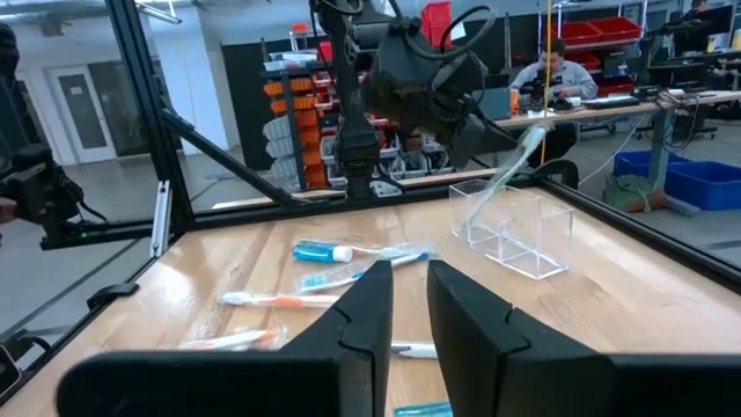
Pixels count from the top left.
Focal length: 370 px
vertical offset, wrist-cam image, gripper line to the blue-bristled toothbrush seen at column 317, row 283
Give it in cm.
19.8 down
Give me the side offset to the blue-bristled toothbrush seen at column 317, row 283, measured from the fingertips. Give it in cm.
8.1 to the left
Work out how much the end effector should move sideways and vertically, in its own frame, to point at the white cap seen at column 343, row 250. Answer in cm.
5.3 to the left, 18.4 down
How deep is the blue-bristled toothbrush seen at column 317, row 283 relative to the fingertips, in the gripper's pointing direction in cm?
32.1
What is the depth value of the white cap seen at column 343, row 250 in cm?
53.7
